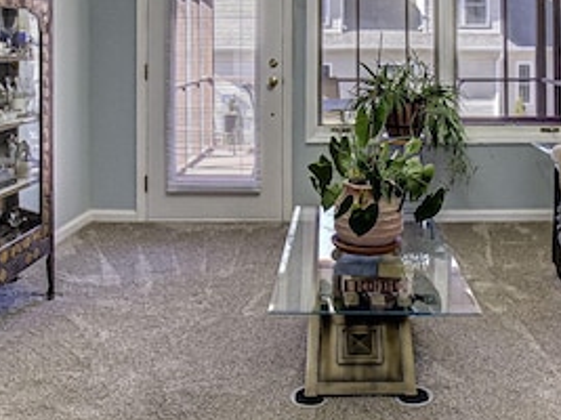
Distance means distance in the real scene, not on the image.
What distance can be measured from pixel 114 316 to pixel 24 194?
677 millimetres

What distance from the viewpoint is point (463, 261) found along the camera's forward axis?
4.30 meters

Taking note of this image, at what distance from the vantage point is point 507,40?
17.3 feet

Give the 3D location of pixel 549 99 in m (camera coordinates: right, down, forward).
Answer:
(1.88, -0.77, 5.31)

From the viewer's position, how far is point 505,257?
4.36 m

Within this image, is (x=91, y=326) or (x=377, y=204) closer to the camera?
(x=377, y=204)

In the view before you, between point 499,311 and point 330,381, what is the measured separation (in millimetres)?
1108

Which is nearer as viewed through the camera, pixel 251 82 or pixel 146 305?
pixel 146 305

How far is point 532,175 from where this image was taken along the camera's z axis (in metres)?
5.32

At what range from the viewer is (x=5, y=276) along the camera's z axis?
3369 millimetres

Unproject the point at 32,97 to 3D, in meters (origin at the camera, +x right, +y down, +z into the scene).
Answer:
(-1.08, -0.51, 3.71)

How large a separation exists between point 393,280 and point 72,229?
328 cm

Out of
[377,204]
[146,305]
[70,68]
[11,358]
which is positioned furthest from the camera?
[70,68]

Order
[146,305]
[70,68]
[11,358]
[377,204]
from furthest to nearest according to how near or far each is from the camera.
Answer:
[70,68], [146,305], [11,358], [377,204]

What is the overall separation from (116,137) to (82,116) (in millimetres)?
266

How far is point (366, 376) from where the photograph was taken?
2.62 meters

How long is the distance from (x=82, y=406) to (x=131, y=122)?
3.16 m

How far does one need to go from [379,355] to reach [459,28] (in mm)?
3266

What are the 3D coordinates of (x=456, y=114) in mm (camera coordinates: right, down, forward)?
(1186, -642, 5187)

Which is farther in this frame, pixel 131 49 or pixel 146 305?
pixel 131 49

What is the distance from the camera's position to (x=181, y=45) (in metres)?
5.44

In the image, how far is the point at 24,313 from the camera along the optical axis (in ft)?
12.0

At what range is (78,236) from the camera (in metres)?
5.23
